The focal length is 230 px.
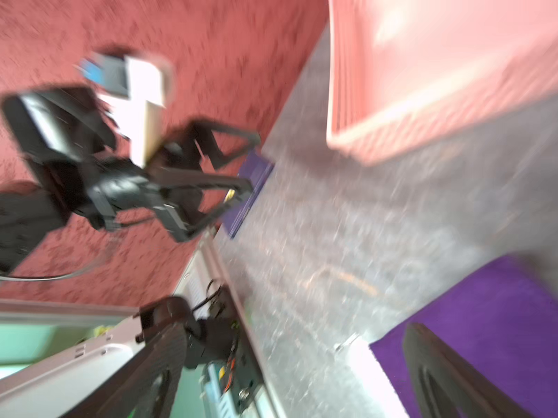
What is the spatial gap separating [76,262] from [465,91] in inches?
30.30

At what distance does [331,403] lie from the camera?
266 millimetres

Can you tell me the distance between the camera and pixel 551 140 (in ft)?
0.617

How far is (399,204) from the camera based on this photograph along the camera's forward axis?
0.273 m

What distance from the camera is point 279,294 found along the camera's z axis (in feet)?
1.245

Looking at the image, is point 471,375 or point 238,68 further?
point 238,68

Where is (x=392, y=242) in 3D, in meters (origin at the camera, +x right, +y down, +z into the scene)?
(0.132, 0.036, 0.266)

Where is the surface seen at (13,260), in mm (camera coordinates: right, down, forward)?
(-250, 45, 234)

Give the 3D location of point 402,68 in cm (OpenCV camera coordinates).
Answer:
(17.7, -18.7, 32.2)

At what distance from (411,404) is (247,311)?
0.280 m

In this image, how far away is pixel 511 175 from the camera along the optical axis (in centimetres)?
20.1

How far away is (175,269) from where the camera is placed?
0.704 metres

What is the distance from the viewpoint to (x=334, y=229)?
13.10 inches

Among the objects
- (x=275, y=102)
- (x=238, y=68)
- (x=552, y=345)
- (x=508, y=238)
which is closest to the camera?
(x=552, y=345)

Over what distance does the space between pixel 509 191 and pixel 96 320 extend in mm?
855

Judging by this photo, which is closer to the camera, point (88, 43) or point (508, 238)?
point (508, 238)

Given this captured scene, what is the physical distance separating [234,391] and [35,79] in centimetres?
57.6

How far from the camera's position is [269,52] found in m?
0.554

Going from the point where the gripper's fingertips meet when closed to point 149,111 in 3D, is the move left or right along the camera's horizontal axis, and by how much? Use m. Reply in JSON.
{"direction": "left", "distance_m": 0.122}

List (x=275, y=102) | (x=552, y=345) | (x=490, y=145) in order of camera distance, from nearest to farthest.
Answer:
1. (x=552, y=345)
2. (x=490, y=145)
3. (x=275, y=102)

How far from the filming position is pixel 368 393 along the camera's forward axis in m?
0.240

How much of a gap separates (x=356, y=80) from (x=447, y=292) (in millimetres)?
295

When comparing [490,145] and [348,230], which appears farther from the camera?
[348,230]

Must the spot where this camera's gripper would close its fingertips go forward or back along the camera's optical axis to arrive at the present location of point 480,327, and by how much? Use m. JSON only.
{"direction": "forward", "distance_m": 0.093}

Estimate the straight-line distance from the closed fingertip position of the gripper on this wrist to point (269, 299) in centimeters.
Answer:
31.2

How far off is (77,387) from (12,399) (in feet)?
0.168

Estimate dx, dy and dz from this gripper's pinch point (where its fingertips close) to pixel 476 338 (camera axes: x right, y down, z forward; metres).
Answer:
(0.159, 0.051, 0.092)
